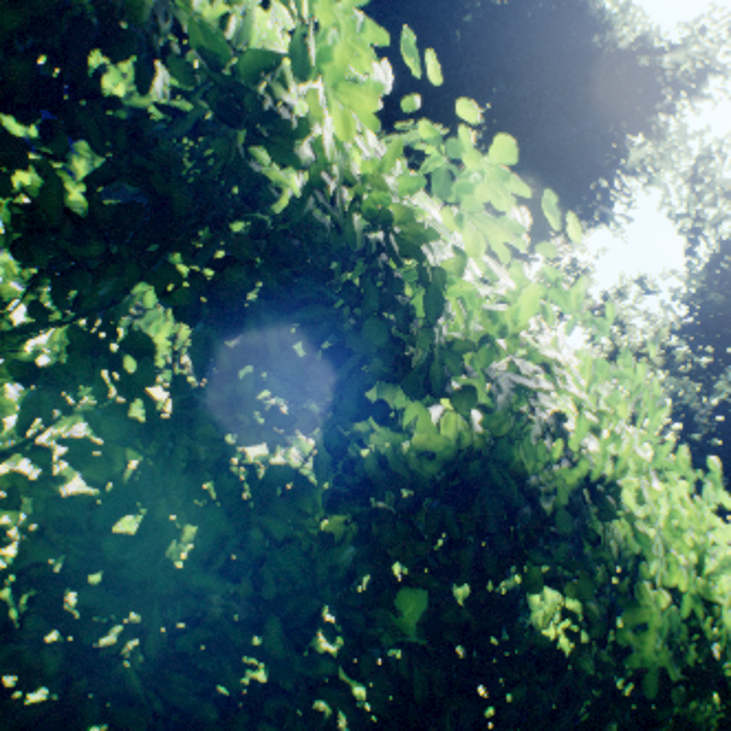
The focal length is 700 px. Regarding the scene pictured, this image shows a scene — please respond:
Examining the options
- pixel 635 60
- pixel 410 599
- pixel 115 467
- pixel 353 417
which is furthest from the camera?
pixel 635 60

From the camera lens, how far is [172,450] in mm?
1222

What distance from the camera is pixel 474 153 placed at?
1.26 meters

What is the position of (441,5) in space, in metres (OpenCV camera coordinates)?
(3.73, -17.64, 32.61)

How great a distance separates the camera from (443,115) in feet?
115

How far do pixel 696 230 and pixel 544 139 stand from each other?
1058 cm

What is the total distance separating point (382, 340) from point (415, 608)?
0.42 metres

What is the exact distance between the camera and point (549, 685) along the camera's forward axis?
62.5 inches

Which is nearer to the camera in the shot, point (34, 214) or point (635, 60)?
point (34, 214)

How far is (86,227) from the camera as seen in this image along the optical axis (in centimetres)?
99

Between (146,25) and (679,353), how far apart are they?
63522mm

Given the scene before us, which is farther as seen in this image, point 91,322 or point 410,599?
point 91,322

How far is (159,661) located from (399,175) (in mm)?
1021

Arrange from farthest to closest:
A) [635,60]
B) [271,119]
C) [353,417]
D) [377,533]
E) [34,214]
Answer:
[635,60]
[377,533]
[353,417]
[271,119]
[34,214]

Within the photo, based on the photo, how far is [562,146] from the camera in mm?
33272

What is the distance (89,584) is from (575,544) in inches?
39.7

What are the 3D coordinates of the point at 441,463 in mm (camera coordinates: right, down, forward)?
(163, 198, 1498)

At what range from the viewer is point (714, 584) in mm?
2292

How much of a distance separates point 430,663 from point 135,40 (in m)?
1.38

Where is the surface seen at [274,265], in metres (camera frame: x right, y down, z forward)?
(-0.14, -0.16, 1.10)

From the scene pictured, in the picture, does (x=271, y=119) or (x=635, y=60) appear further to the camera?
(x=635, y=60)

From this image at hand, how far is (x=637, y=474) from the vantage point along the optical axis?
1.83 m

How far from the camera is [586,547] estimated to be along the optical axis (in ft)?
5.93
